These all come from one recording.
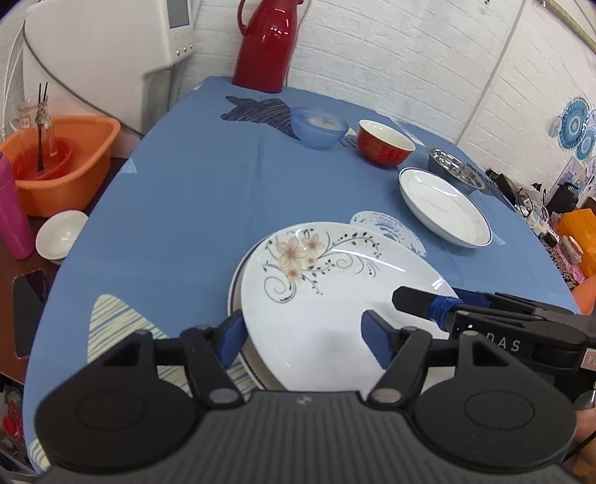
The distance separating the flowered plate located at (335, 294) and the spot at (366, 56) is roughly 77.6 cm.
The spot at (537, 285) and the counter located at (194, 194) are 57.3 cm apart.
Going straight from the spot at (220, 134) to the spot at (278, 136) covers 9.7 cm.
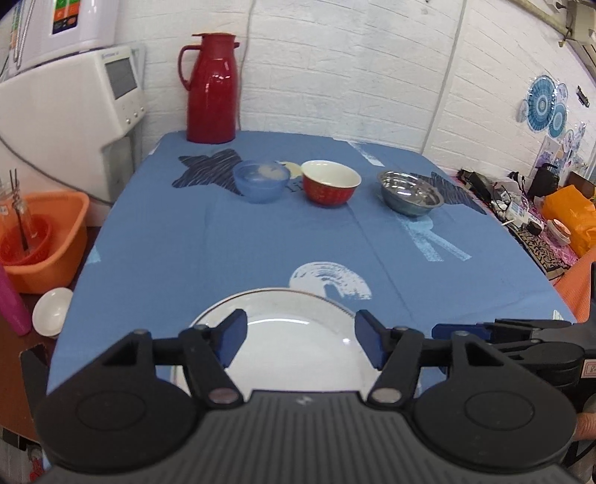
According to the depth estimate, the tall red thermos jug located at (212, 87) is 57.8 cm from the camera.
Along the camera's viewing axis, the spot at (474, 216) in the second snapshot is 61.6 cm out.
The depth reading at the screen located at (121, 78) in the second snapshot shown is 46.0 cm.
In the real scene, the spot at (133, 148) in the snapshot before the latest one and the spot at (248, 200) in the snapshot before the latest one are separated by 49.5 cm, point to point.
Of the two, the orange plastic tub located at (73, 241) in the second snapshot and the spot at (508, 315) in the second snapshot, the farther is the orange plastic tub located at (73, 241) in the second snapshot.
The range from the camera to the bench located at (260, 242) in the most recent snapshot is 39.1 cm.
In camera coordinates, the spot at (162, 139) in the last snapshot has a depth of 65.2 cm.
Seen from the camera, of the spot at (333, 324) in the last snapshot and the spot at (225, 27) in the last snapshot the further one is the spot at (225, 27) in the last snapshot.
